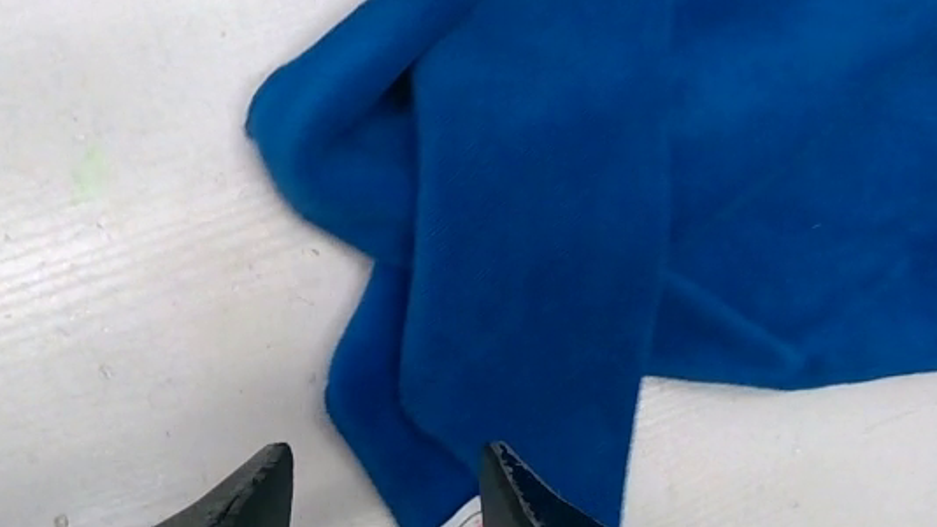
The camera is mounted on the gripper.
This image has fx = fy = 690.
lateral move to align with the blue towel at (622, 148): Right 7 centimeters.
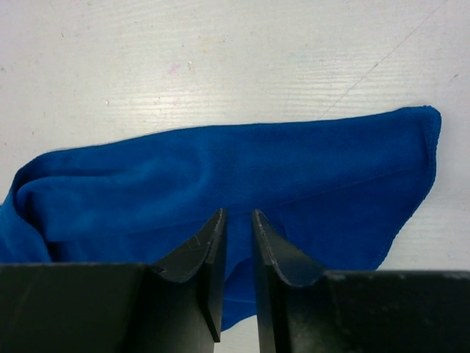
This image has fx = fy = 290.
lateral move to align with the blue towel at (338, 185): Right 7 centimeters.
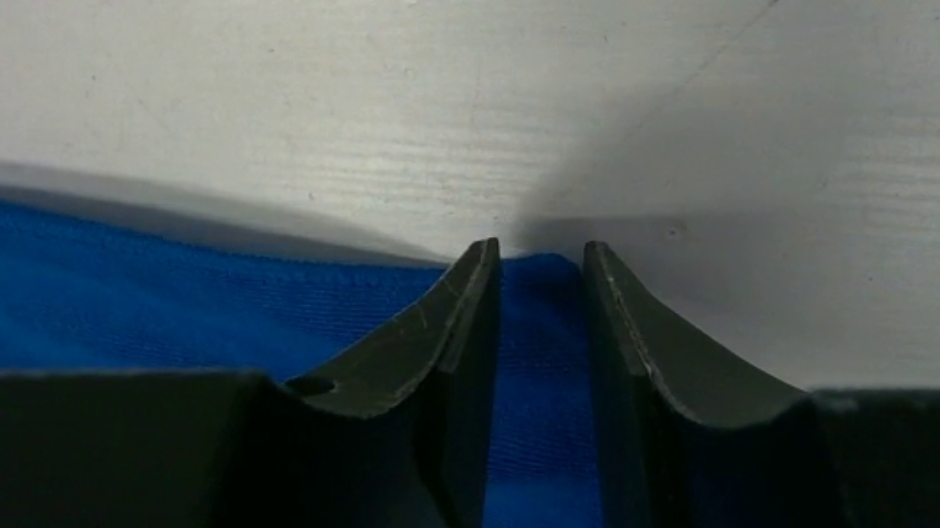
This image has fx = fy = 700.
lateral move to align with the blue towel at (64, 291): Left 14 centimeters.
